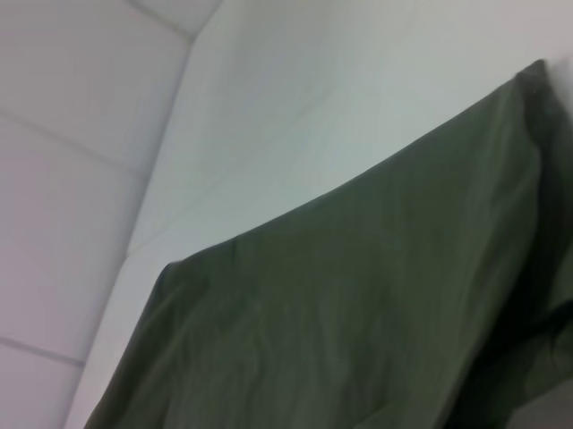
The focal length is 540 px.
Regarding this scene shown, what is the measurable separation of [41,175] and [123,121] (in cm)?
21.0

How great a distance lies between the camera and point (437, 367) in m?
0.274

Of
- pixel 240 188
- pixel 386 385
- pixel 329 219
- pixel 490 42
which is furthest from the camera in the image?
pixel 240 188

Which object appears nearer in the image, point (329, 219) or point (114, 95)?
point (329, 219)

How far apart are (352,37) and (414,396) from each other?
0.381m

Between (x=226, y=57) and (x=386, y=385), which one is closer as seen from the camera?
(x=386, y=385)

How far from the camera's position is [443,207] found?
0.322 metres

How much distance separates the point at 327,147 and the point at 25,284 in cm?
69.1

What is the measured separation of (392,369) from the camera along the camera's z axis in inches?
11.78

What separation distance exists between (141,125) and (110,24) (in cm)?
23.3

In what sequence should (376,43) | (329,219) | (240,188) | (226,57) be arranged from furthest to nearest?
1. (226,57)
2. (240,188)
3. (376,43)
4. (329,219)

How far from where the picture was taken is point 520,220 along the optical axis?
26.5 centimetres

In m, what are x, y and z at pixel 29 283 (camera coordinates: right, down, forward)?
(-0.453, 0.115, 0.946)

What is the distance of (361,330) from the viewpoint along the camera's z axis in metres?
0.330

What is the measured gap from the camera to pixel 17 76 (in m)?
1.037

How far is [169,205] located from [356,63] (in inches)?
18.38

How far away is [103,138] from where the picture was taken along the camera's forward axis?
110.7 centimetres

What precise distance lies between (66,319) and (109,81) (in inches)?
19.75

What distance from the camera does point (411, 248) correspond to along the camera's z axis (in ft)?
1.083

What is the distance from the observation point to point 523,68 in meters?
0.321

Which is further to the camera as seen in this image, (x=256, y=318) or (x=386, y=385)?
(x=256, y=318)

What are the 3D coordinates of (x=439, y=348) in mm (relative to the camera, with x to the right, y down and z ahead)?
(75, 67, 279)

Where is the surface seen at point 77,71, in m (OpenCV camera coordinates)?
(-0.435, -0.297, 1.112)
